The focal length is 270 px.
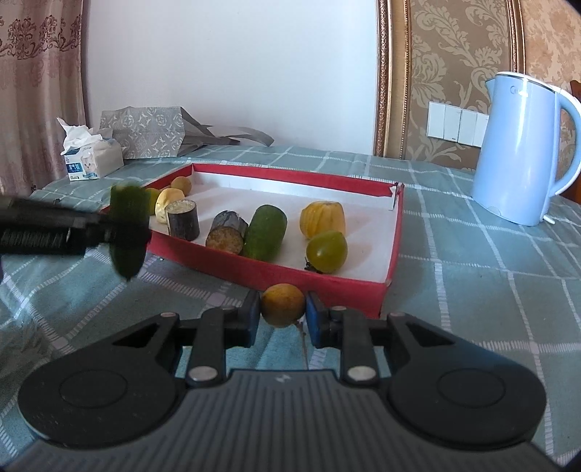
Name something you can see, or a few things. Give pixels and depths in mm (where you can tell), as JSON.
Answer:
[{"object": "small orange fruit", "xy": [282, 305], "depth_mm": 121}, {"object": "red tray", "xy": [320, 280], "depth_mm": 172}, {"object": "tissue box", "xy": [93, 160], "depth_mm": 473}, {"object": "blue kettle", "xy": [523, 153]}]

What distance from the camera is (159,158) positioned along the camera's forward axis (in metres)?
0.58

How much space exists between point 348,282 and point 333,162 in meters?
0.40

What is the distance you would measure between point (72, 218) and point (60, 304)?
14.9 centimetres

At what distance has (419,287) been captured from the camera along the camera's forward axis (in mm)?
210

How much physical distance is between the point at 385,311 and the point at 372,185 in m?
0.18

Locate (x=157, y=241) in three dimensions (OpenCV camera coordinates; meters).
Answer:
(-0.115, 0.011, 0.234)

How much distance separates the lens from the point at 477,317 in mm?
171

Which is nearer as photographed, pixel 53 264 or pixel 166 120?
pixel 53 264

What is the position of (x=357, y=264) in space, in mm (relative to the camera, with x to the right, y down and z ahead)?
(67, 30, 233)

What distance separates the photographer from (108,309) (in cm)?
18.7

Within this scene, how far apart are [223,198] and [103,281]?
197 mm

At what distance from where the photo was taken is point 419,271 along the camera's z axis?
22.8 cm

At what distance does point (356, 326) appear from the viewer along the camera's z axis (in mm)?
82

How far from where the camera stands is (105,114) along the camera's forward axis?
571 mm

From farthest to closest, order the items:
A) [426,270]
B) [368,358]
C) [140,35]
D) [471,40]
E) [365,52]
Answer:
1. [140,35]
2. [365,52]
3. [471,40]
4. [426,270]
5. [368,358]

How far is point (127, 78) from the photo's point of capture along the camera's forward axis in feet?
2.75

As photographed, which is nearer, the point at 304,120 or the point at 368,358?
the point at 368,358
